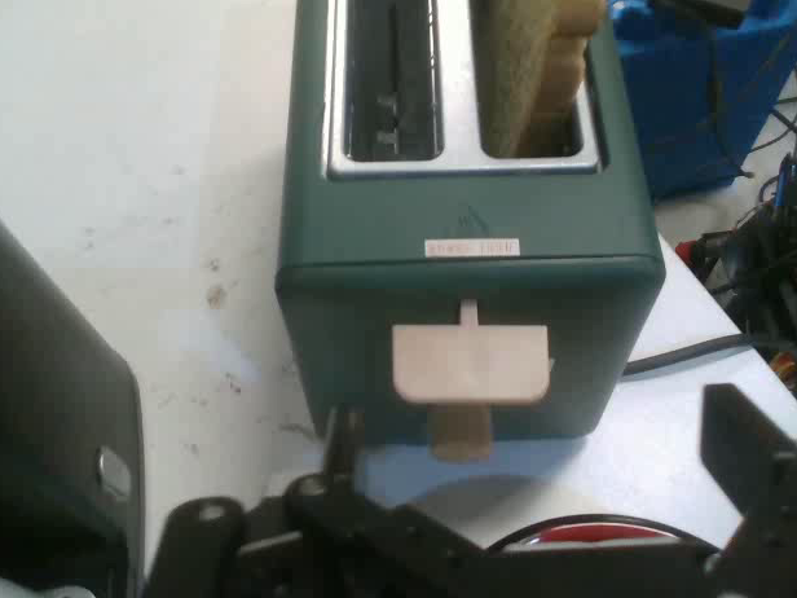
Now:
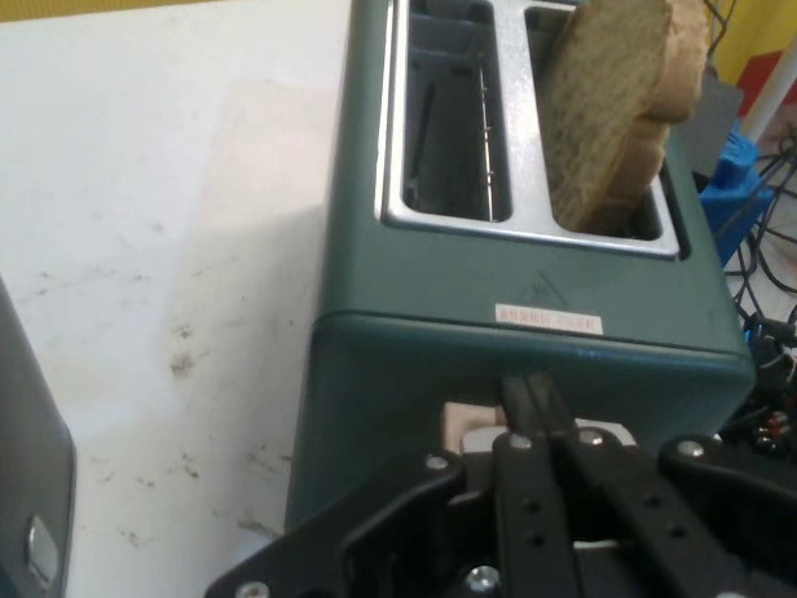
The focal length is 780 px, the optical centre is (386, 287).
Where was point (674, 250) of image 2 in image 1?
[593, 161]
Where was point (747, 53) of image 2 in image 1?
out of view
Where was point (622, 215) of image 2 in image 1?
[556, 126]
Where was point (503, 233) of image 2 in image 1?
[437, 170]
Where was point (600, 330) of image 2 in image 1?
[518, 251]
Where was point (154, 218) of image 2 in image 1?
[174, 162]
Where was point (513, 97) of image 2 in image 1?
[448, 20]
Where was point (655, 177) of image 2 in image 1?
[580, 88]
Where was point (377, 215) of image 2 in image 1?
[323, 171]
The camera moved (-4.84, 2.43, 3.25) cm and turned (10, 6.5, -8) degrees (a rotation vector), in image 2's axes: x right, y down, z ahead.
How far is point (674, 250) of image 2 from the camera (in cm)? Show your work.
Match in image 1: (593, 161)
Lens distortion: small
Corrected for the turn = (593, 161) rotated by (-10, -6.5, 8) degrees = (505, 322)
Parallax in x = 505 − 674 = -169 px
Pixels from centre = 505 − 386 = 119 px
Depth = (focal length × move right − pixels from centre × move ahead) / parallax = (780 × (-4.84) − 119 × 3.25) / (-169) = (-3775.2 − 386.75) / (-169) = -4161.95 / (-169) = 24.6 cm
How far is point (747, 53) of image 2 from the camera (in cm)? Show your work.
Match in image 1: out of view, so can't triangulate
Estimated depth ≈ 159.5 cm
